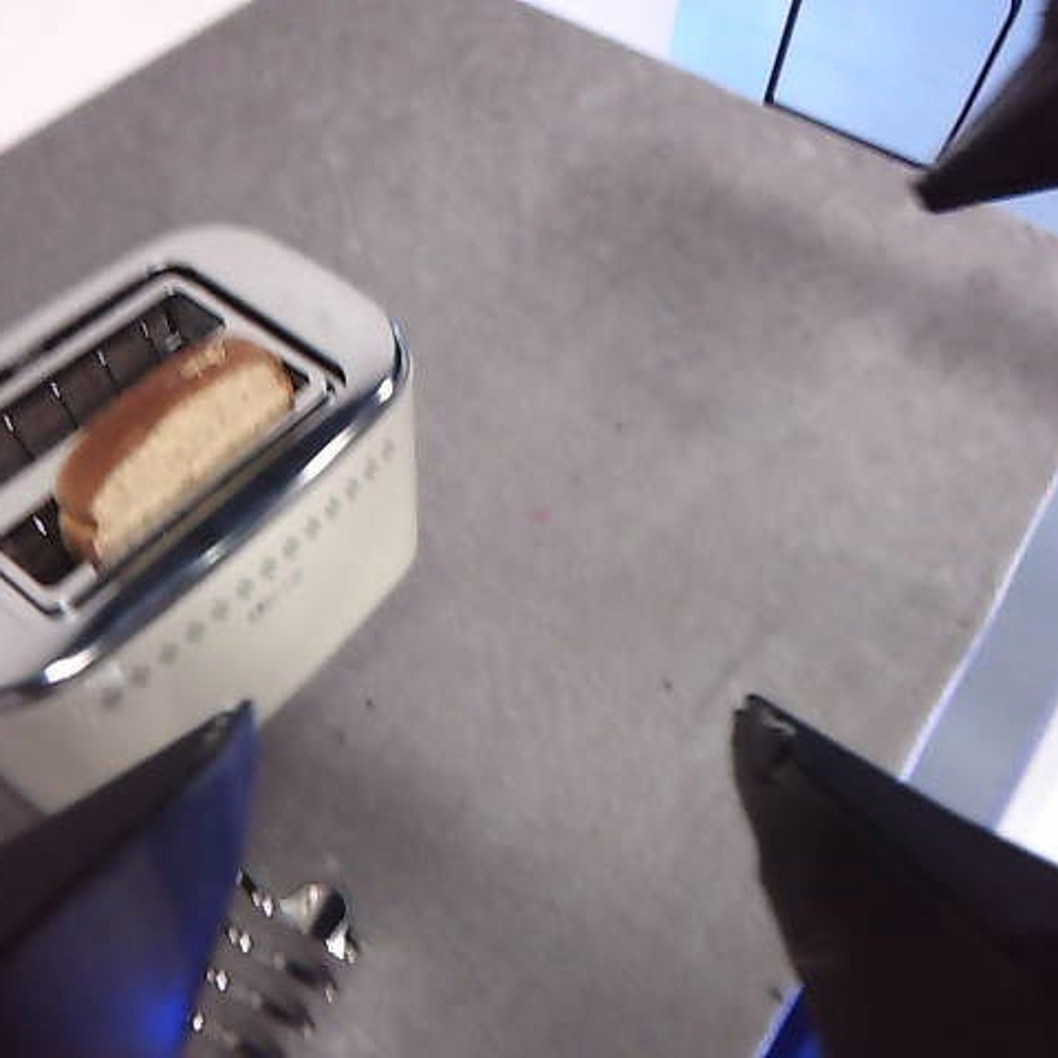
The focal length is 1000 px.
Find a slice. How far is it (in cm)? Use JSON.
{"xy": [175, 441], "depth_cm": 39.8}
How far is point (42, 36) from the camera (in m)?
0.774
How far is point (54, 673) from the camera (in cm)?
36.5
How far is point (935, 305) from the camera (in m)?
0.736
